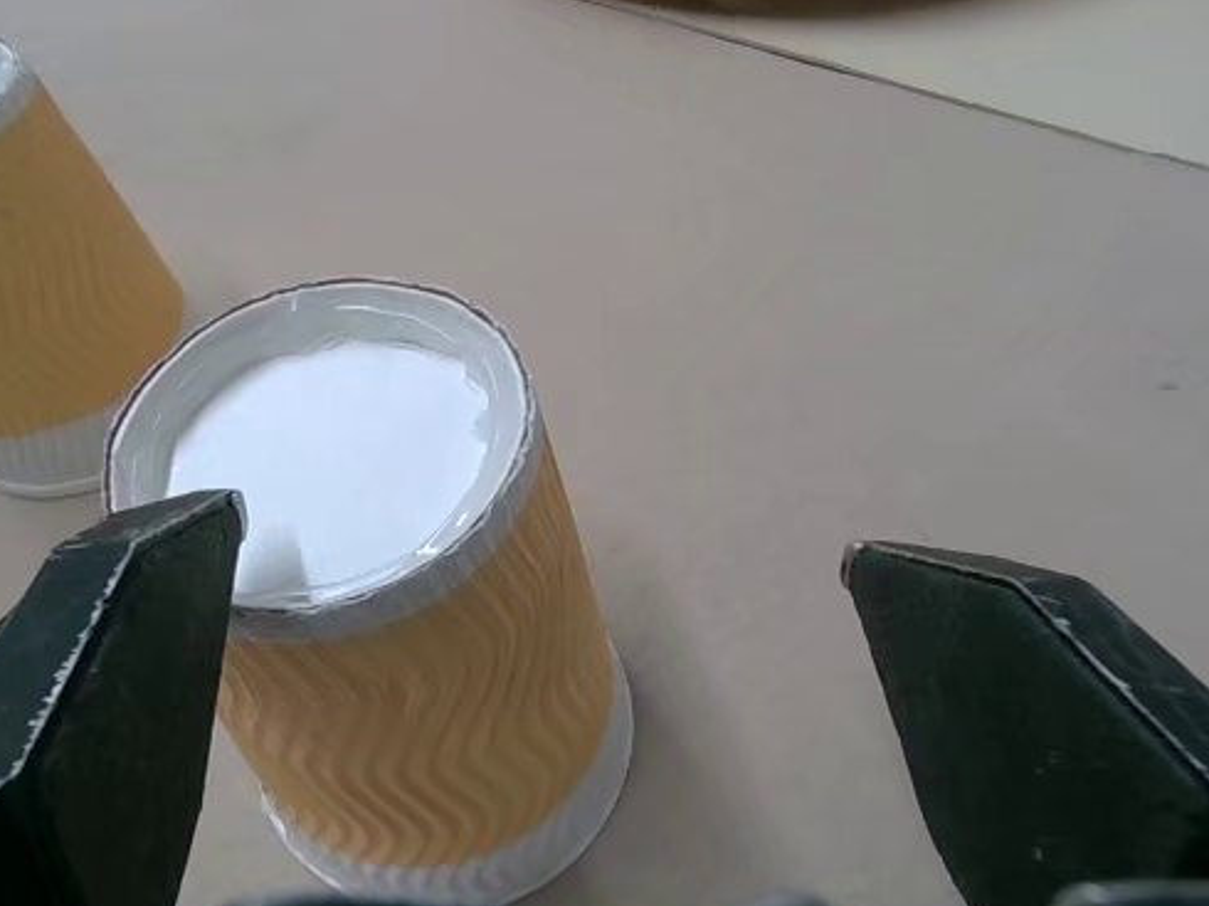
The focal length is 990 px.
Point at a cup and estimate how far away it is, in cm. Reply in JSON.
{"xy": [425, 707], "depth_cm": 12.5}
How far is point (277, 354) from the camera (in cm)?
13.7
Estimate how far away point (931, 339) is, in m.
0.219
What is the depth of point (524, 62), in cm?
32.2
